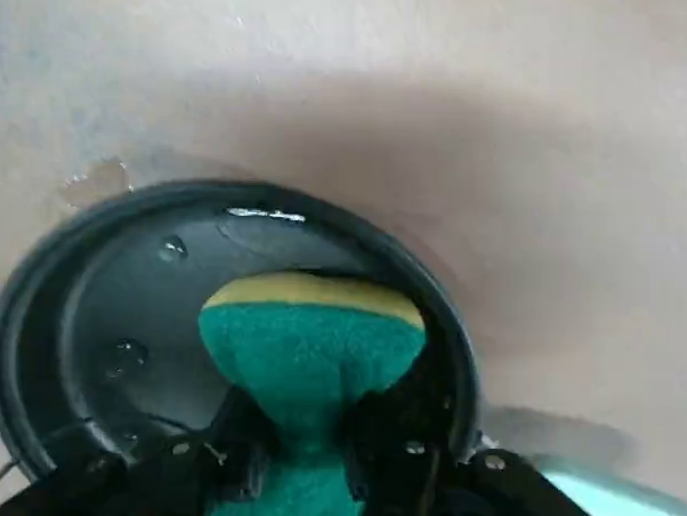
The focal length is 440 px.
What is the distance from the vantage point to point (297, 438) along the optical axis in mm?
125

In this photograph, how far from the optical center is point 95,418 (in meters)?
0.175

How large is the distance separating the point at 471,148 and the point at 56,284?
14.3 cm

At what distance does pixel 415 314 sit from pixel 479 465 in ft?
0.154

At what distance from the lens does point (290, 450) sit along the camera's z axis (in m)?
0.125

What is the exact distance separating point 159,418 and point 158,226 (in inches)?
3.32

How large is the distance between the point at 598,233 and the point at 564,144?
34 millimetres

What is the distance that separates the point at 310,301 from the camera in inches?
4.93

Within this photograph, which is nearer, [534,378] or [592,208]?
[592,208]

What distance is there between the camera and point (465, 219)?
15.1cm

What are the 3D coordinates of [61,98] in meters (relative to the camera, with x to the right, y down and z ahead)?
(-0.090, -0.051, 0.139)

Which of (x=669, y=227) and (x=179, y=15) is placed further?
(x=669, y=227)

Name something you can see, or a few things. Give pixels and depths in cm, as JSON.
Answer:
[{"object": "black pan", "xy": [134, 320], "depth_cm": 16.4}, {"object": "sponge", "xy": [312, 333], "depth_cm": 12.3}]

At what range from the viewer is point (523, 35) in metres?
0.130

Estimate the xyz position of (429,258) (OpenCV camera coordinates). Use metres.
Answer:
(0.030, 0.000, 0.156)

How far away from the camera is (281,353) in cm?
12.3

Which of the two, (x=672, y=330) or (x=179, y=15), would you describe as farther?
(x=672, y=330)

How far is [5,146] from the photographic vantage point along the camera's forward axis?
0.144 metres
